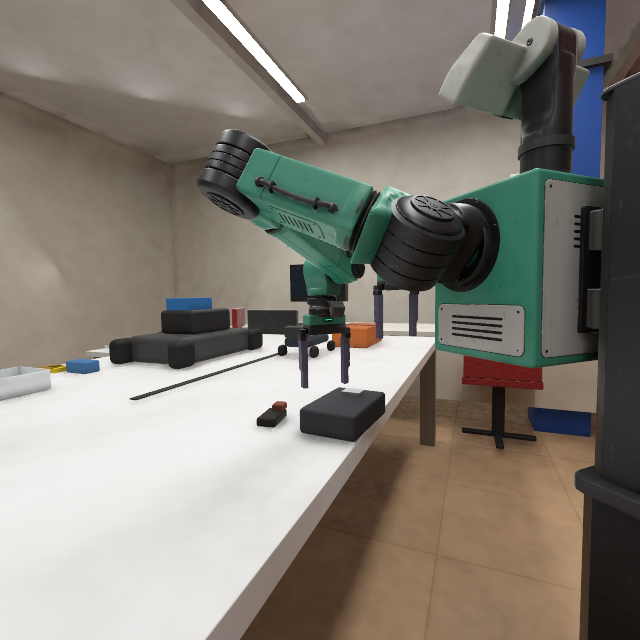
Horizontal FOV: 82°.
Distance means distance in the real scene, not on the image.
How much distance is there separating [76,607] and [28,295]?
4.983m

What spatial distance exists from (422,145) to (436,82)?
0.791 meters

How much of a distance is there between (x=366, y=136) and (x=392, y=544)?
187.25 inches

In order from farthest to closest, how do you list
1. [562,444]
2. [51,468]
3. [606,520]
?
[562,444]
[51,468]
[606,520]

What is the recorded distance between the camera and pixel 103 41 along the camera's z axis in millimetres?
3207

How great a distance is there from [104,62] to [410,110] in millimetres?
3311

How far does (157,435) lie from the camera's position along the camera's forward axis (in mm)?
841

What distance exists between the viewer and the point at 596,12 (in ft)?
8.214

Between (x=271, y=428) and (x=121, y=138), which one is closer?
(x=271, y=428)

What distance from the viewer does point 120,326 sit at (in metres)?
5.341

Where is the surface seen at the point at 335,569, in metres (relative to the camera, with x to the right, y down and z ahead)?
(0.060, 0.970, 1.429)

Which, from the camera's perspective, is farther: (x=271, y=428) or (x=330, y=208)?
(x=271, y=428)

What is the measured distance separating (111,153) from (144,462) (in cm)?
579.5

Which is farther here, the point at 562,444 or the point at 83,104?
the point at 83,104

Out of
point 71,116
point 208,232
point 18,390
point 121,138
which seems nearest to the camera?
point 18,390

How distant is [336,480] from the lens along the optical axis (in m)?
0.665

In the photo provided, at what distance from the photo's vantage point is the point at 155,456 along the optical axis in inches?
28.75

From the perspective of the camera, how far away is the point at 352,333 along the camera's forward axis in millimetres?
2163

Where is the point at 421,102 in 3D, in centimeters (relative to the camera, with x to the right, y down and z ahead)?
(119.0, -255.0, 430.9)

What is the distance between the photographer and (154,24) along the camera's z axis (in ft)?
9.894

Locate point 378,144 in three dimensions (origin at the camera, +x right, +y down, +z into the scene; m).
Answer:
(0.769, -2.306, 4.830)

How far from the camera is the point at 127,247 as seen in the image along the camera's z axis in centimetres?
543.2

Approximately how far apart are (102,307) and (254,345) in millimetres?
3971
